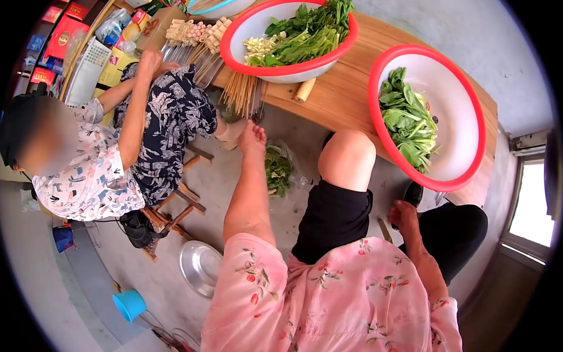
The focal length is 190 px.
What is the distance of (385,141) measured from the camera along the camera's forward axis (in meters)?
0.325

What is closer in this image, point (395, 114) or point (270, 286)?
point (270, 286)

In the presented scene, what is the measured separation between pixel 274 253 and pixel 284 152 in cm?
52.0

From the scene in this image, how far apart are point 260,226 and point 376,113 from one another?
322mm

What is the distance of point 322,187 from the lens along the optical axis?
0.352m

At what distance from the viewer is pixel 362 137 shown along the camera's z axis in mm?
307

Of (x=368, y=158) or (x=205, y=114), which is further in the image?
(x=205, y=114)

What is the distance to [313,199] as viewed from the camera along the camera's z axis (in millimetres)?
369

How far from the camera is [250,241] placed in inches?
10.81

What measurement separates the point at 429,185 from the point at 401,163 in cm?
10.9

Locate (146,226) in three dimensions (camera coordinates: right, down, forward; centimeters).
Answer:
(-58.2, 22.1, 62.2)

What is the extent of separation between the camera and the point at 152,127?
0.421 meters

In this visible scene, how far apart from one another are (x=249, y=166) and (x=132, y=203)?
48.6 cm

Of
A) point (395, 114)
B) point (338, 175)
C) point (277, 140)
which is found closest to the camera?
point (338, 175)

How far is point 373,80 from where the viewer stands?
1.079 feet

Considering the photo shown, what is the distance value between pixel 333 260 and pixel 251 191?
0.681 ft

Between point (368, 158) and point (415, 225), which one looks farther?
point (415, 225)

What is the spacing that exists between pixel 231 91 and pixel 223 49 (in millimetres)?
159

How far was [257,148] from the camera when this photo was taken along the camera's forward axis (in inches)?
16.99

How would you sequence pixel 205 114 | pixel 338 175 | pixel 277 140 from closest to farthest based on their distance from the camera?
pixel 338 175 < pixel 205 114 < pixel 277 140

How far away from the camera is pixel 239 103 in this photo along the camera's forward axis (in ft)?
1.738

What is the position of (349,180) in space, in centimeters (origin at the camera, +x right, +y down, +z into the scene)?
(12.0, 0.8, 31.3)

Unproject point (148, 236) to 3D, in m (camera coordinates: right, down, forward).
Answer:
(-0.566, 0.263, 0.607)
